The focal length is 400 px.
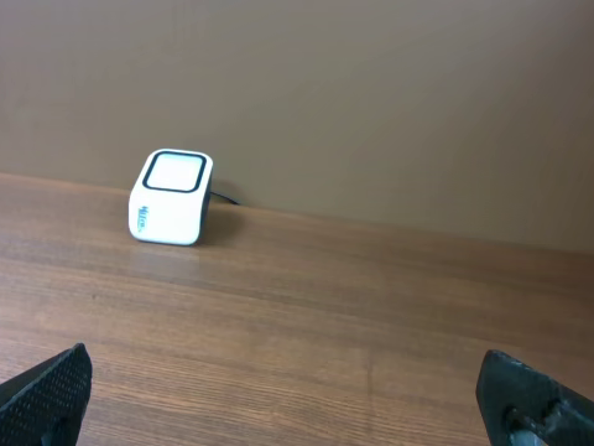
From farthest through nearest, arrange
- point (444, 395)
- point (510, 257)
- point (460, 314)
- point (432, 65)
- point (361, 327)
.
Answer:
point (510, 257) > point (432, 65) > point (460, 314) > point (361, 327) > point (444, 395)

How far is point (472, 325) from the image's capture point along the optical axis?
0.431 metres

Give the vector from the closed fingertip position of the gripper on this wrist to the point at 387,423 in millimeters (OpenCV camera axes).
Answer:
(72, 117, 211)

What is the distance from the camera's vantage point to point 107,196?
1.981 ft

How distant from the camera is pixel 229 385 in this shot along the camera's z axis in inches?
12.47

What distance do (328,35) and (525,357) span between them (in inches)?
17.28

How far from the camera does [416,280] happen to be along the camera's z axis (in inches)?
19.58

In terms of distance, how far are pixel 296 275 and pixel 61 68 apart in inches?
17.86

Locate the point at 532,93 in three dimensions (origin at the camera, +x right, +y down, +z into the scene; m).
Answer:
(0.315, -0.173, 0.542)

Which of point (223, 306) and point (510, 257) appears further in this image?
point (510, 257)

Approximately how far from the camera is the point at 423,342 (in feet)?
1.298

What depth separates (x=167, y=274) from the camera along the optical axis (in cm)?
44.1

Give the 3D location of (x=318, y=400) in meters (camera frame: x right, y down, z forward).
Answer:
(0.017, 0.140, 0.316)

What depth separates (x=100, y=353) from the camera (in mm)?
329

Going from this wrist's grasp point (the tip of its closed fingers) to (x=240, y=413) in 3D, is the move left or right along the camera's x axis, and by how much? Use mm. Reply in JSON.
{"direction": "left", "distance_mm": 39}

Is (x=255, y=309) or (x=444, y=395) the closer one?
(x=444, y=395)

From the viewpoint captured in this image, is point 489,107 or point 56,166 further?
point 56,166

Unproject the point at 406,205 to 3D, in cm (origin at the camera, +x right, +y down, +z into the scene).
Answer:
(16.7, -2.7, 62.0)

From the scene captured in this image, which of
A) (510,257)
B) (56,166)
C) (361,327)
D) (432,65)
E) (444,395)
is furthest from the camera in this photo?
(56,166)

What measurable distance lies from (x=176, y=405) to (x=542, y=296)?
0.444 meters

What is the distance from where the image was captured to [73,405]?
0.087 meters

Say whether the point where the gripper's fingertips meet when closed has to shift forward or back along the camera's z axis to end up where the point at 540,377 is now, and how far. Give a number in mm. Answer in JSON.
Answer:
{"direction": "back", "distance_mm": 17}

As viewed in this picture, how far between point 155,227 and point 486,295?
0.410 meters

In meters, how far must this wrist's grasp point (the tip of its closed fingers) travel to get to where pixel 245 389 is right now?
0.245

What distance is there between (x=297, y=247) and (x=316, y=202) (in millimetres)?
118

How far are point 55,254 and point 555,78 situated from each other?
2.170 feet

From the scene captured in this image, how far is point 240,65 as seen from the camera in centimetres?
55.0
